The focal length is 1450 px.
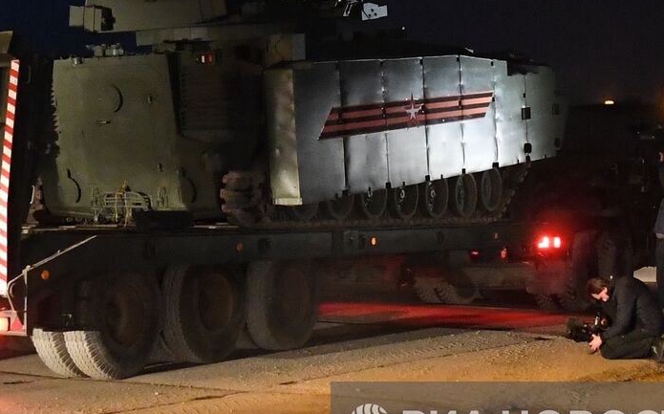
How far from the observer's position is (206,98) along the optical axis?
1450cm

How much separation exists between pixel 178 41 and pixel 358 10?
3.04 meters

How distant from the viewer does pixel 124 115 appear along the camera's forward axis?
14.8 metres

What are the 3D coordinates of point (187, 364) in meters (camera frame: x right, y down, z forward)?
(-1.39, 1.51, 13.94)

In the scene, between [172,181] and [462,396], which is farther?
[172,181]

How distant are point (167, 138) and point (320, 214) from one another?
2.04 meters

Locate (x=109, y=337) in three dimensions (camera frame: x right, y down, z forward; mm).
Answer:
(-1960, 1151, 12760)

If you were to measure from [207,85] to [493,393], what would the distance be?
15.8 ft

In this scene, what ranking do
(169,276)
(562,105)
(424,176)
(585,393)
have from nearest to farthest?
1. (585,393)
2. (169,276)
3. (424,176)
4. (562,105)

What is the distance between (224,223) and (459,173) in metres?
3.45

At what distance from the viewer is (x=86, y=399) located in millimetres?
11580

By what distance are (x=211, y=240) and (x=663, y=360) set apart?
435 centimetres

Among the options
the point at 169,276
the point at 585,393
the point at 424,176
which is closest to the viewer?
the point at 585,393

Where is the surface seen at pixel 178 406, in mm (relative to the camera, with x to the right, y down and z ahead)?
(-1173, 1522, 11065)

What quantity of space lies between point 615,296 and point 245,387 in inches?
136

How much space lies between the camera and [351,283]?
1693 centimetres

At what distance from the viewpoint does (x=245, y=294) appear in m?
14.7

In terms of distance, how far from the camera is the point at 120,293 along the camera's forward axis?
42.5 feet

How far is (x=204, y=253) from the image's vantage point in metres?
13.8

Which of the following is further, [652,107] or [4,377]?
[652,107]

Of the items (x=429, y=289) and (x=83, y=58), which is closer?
(x=83, y=58)

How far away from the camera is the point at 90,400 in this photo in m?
11.5

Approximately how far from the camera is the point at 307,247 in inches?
594
